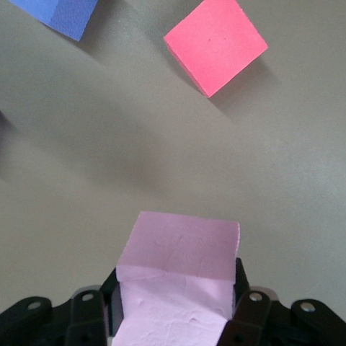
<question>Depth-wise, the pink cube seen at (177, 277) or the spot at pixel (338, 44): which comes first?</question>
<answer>pink cube seen at (177, 277)</answer>
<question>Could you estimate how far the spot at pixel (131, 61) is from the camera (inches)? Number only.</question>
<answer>11.2</answer>
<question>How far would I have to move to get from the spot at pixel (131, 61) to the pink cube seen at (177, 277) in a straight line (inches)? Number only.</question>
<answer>9.0</answer>
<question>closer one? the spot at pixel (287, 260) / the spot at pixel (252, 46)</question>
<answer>spot at pixel (252, 46)</answer>
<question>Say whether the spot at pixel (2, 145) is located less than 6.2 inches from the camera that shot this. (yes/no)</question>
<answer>no</answer>
